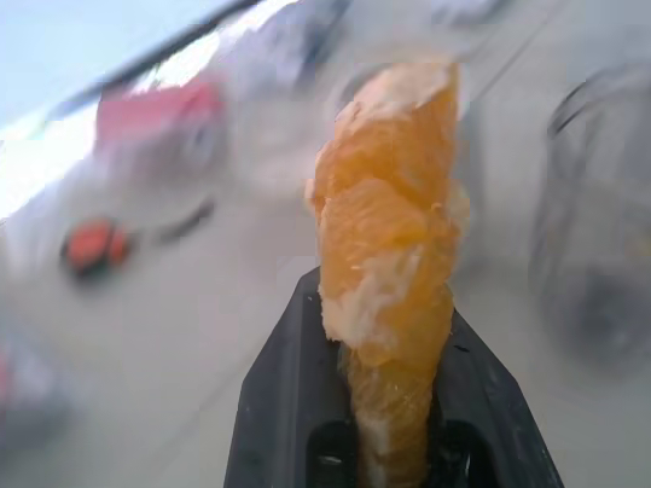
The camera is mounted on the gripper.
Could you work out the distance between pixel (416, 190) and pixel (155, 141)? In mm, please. 502
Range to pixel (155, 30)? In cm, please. 81
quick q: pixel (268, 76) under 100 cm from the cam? Yes
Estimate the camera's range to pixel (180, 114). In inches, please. 19
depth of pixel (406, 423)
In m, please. 0.06
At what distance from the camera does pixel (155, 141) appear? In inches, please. 20
